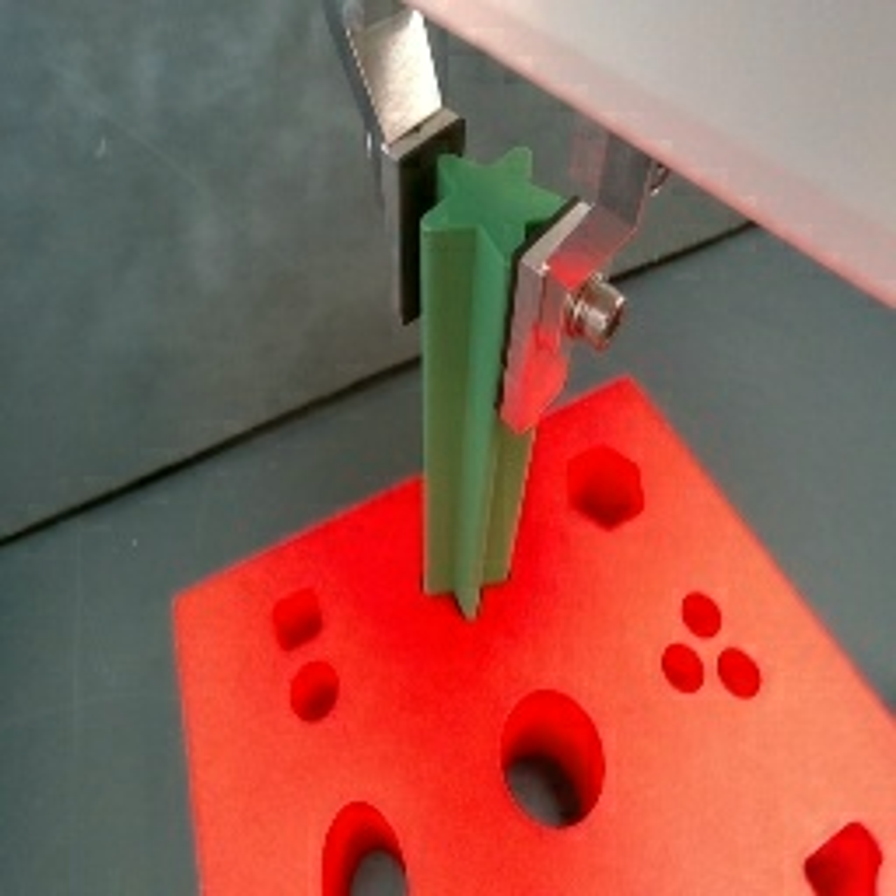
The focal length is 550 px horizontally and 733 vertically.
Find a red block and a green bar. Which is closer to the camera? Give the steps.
Red block: pixel (421, 754), depth ≈ 19.2 cm
Green bar: pixel (467, 407), depth ≈ 15.9 cm
Depths: 15.9 < 19.2
Closer: green bar
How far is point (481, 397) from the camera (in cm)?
14.8
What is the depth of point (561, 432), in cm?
26.6
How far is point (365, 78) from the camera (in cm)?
11.8
